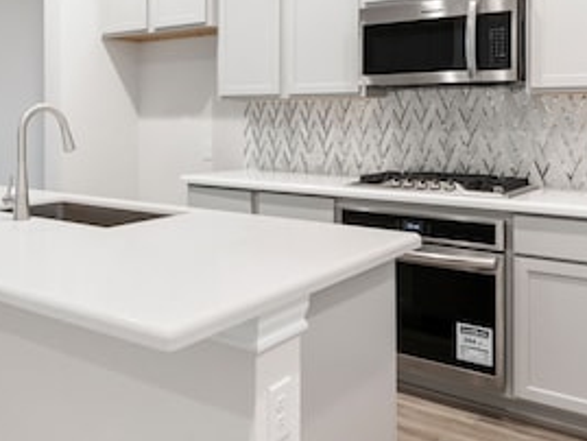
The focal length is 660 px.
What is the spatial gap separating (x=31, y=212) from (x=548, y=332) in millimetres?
2090

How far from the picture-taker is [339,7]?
347 cm

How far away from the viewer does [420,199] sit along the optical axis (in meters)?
2.99

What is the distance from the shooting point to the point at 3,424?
1.90 metres

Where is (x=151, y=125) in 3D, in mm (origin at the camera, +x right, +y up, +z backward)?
(-996, 666, -4502)

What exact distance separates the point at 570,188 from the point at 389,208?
2.80 ft

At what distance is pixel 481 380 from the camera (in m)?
2.99

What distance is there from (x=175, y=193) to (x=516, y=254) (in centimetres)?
236

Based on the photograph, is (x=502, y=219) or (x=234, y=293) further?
(x=502, y=219)

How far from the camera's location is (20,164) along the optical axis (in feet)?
7.03

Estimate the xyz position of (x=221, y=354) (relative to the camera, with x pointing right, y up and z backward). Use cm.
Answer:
(-16, -27, -140)

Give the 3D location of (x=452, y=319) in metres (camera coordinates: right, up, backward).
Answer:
(0.65, -0.40, -3.03)

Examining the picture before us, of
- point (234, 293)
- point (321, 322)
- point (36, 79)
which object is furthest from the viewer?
point (36, 79)

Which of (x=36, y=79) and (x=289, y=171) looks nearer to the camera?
(x=289, y=171)

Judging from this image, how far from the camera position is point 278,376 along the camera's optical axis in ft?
4.63

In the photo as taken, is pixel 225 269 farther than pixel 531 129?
No

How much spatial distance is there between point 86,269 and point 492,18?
2230 mm

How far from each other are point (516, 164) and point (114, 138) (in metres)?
2.46

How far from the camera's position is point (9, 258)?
1.56 metres

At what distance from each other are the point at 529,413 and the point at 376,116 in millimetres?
1634

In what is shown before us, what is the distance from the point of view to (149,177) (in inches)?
179

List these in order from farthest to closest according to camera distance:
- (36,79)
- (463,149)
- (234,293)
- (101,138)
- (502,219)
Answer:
1. (36,79)
2. (101,138)
3. (463,149)
4. (502,219)
5. (234,293)

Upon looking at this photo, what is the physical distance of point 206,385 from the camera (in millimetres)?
1447
